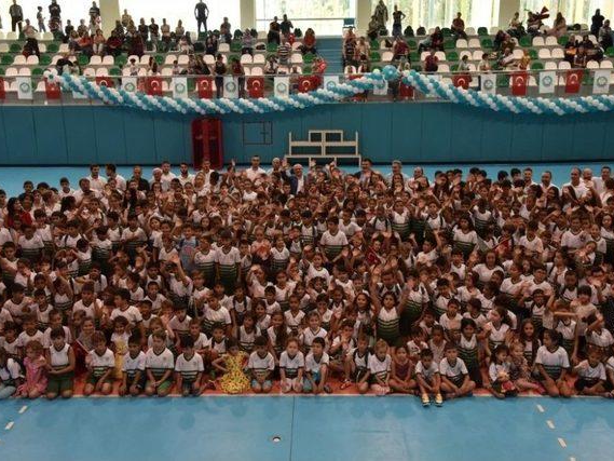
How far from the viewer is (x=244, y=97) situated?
19449 mm

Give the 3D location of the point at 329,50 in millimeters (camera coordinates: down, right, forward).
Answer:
(-6615, 831, 24949)

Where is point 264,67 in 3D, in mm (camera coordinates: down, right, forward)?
(-5119, -1322, 21329)

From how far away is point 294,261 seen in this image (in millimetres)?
10522

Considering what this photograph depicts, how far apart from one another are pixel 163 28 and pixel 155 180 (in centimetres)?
1268

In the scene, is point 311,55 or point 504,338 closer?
point 504,338

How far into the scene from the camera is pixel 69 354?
29.7 feet

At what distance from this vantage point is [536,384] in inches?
356

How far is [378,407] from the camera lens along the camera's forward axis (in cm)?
880

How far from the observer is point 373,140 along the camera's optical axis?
20.4 meters

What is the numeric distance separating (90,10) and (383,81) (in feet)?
41.8

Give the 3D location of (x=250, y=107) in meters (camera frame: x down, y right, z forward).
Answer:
(-3.50, -1.60, 19.33)

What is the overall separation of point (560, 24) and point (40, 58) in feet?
60.5

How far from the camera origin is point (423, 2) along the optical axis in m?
28.5

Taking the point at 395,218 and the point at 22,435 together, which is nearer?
the point at 22,435

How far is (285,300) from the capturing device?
32.5ft

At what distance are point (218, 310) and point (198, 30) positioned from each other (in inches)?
751

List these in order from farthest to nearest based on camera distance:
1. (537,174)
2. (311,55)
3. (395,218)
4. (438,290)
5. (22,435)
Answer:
(311,55)
(537,174)
(395,218)
(438,290)
(22,435)

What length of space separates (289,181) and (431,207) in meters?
3.82

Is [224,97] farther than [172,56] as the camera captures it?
No

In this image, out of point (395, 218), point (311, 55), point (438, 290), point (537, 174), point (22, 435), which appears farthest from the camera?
point (311, 55)

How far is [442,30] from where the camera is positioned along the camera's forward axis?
82.6 ft

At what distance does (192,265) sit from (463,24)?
17594mm
